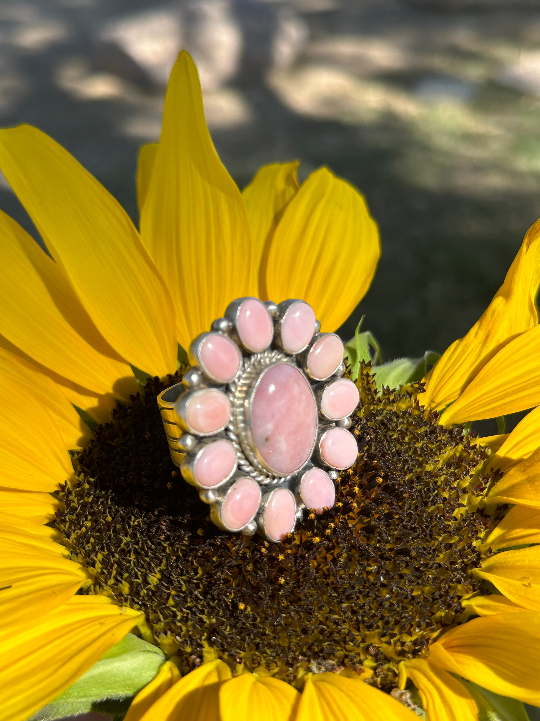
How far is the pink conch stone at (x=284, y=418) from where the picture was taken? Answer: 18.3 cm
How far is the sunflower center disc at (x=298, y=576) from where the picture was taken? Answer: 18.4 cm
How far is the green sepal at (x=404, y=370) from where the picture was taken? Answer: 22.1 cm
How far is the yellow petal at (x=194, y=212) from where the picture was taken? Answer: 20.7 cm
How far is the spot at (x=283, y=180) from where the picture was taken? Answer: 22.2 cm
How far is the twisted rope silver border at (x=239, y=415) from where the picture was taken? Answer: 18.1 cm
